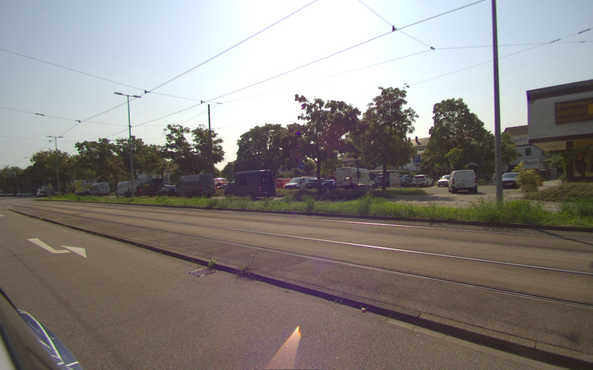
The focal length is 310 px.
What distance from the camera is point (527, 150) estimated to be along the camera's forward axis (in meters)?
64.9

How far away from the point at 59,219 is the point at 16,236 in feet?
23.3

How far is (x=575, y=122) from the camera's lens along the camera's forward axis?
66.2ft

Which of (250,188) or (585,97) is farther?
(250,188)

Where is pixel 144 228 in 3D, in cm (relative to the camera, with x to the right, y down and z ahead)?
(-594, 175, 1241)

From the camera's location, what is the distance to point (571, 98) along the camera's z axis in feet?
66.7

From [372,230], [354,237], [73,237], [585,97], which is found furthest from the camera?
[585,97]

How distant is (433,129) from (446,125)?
485cm

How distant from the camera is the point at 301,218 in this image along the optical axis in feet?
42.5

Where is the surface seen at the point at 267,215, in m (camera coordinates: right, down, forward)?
(-1.14, 1.46, 14.68)

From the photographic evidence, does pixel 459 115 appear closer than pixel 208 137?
No

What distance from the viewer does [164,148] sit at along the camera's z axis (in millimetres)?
40120

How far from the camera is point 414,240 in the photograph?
765 cm

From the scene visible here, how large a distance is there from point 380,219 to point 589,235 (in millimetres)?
5258

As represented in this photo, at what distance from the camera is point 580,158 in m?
18.4

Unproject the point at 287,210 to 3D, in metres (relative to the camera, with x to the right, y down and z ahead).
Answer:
(-0.22, 1.19, 14.13)

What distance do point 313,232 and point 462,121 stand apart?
47.1 metres

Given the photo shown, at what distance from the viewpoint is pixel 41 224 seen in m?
16.9

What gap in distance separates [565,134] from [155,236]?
2548cm

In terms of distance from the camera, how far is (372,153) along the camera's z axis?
2970cm

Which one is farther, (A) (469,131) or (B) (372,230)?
(A) (469,131)

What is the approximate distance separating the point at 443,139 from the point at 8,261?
5161cm

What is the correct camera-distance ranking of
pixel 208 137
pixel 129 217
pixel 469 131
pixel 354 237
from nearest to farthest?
1. pixel 354 237
2. pixel 129 217
3. pixel 208 137
4. pixel 469 131
